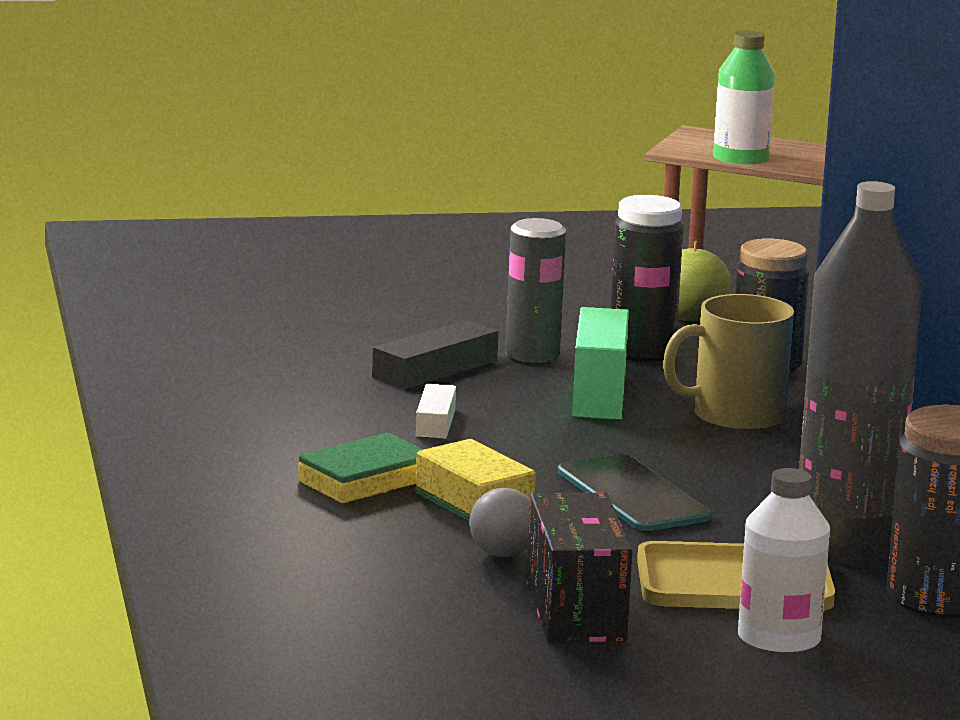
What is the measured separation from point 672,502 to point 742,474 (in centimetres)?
11.5

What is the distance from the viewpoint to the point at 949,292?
8.830 ft

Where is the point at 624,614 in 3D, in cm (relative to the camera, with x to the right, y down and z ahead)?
(11.1, 19.6, 242.5)

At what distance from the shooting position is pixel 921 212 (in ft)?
8.768

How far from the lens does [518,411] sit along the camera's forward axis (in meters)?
2.908

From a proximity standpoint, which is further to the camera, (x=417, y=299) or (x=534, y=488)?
(x=417, y=299)

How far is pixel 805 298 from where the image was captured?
3.018m

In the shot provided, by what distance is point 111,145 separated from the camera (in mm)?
5980

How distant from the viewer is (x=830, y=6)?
7.342m

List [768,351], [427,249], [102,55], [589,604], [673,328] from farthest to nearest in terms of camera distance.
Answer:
[102,55]
[427,249]
[673,328]
[768,351]
[589,604]

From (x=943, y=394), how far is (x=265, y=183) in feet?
10.429

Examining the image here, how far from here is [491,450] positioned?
270.2cm

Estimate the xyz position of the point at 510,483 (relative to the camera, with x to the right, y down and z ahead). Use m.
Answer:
(0.026, 0.104, 2.646)

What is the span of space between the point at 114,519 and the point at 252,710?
380mm

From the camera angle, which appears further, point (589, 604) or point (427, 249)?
point (427, 249)

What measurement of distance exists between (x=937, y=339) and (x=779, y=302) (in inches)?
9.57

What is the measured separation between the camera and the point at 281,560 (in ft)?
8.391
